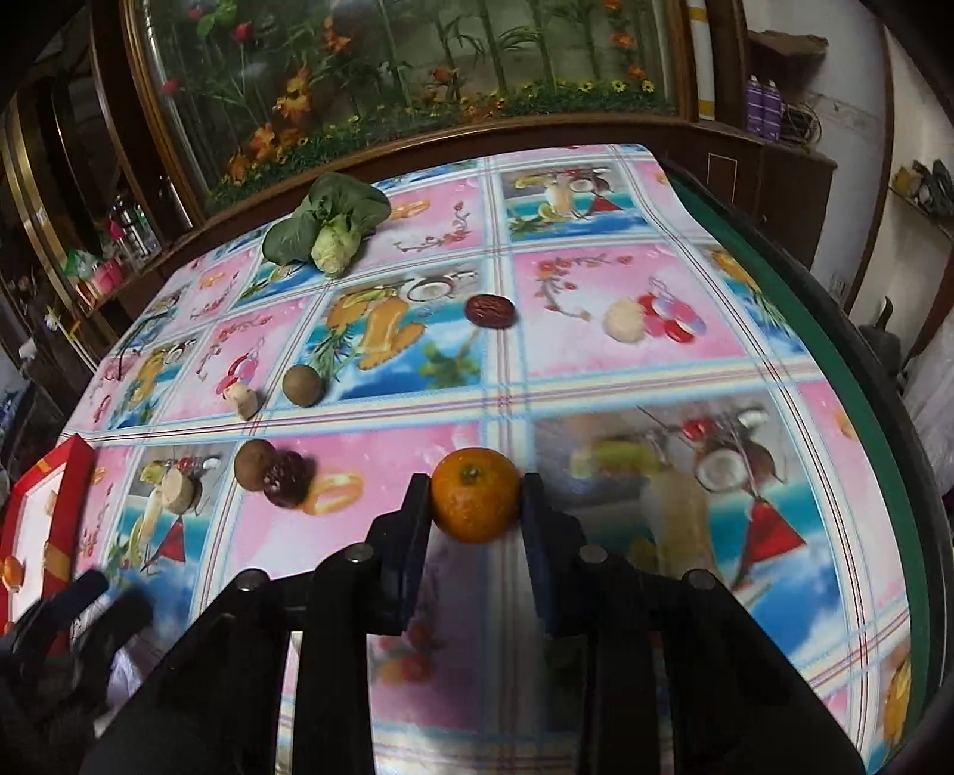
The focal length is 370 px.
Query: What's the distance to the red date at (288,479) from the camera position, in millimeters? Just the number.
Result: 142
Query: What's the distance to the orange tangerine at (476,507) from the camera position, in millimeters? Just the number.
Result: 104
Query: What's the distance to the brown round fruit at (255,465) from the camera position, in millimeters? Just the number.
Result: 143
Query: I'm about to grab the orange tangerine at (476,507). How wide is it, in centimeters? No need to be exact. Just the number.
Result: 3
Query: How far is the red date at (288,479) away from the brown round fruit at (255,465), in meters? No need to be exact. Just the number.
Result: 0.02
